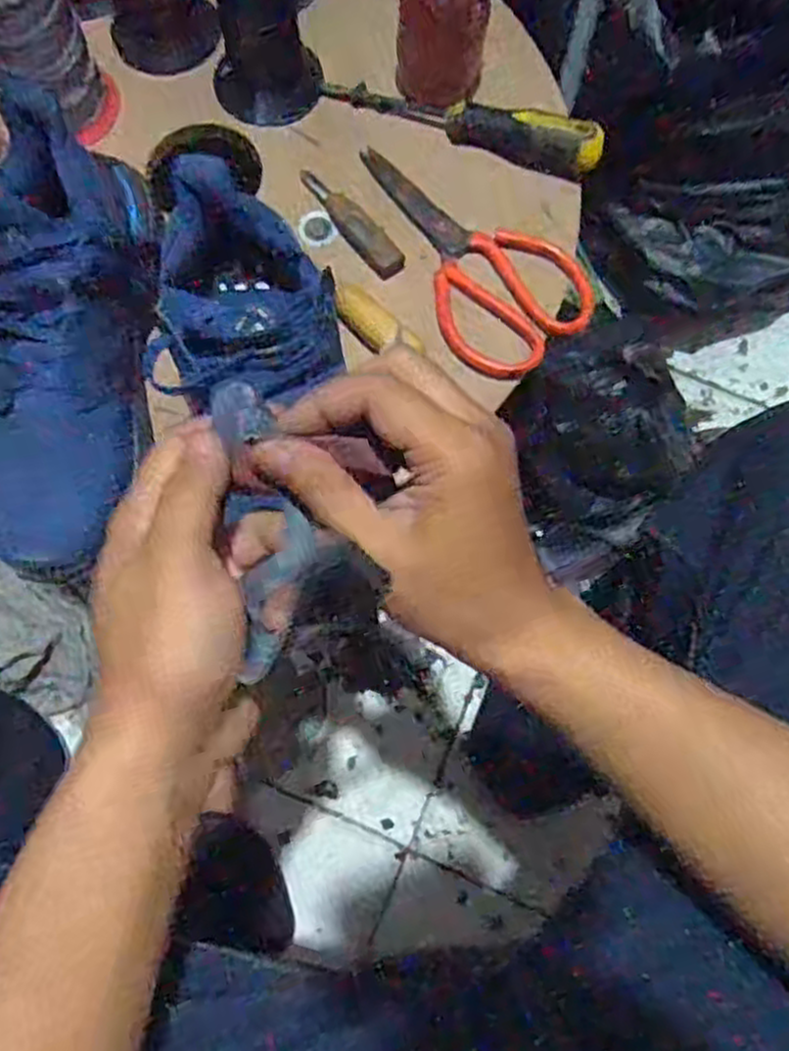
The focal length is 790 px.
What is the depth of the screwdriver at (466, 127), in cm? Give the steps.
Edge pixels: (321, 90), (602, 157)
Actual size across the view ≈ 20.9 cm
Apparent size = √((602 - 321)² + (157 - 90)²) = 289 px
Depth = focal length · actual size / apparent size = 790 · 20.9 / 289 = 57.1 cm
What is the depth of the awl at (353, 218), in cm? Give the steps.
Edge pixels: (304, 169), (399, 274)
Actual size across the view ≈ 10.0 cm
Apparent size = √((399 - 304)² + (274 - 169)²) = 142 px
Depth = focal length · actual size / apparent size = 790 · 10.0 / 142 = 55.6 cm
